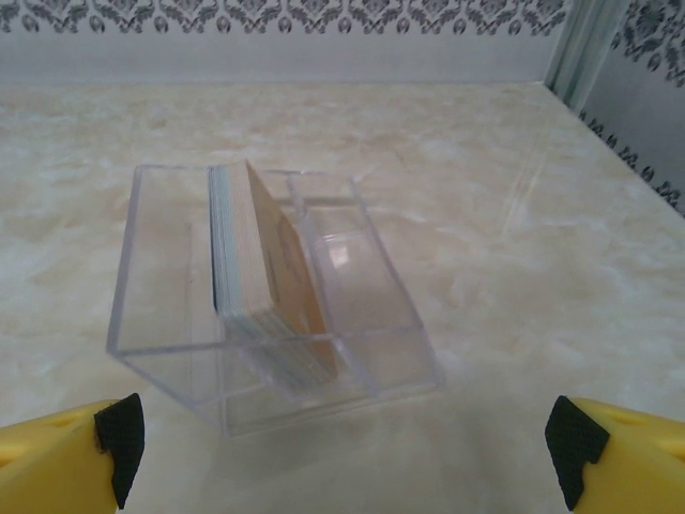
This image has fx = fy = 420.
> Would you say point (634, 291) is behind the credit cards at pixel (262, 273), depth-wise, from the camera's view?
yes
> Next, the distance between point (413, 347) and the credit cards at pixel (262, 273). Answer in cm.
About 9.5 cm apart.
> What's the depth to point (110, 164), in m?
Estimated at 0.302 m.
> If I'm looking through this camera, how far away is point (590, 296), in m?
Somewhere near 0.226 m.
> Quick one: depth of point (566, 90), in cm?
Around 45.9 cm.
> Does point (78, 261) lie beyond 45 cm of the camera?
no
